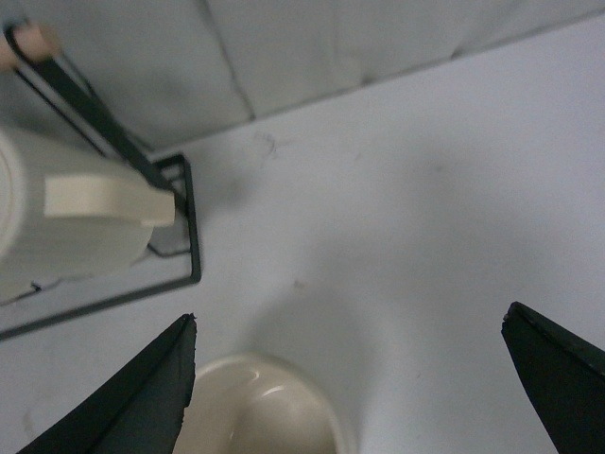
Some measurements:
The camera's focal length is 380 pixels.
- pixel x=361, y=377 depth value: 24.4 cm
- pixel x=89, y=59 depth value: 25.1 cm
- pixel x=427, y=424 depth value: 22.5 cm
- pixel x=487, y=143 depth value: 30.3 cm
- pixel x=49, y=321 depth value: 30.9 cm
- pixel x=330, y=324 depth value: 26.3 cm
